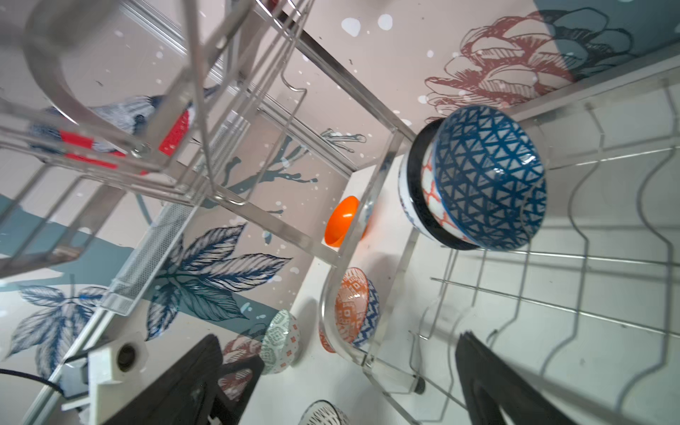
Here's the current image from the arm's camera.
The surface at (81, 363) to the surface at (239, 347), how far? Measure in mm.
503 millimeters
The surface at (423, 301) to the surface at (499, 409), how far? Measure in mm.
256 millimeters
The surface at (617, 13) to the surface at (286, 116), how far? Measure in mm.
628 millimeters
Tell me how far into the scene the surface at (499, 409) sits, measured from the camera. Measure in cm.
7.2 centimeters
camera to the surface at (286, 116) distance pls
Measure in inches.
27.2 inches
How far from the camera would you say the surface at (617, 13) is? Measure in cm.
24.8 centimeters
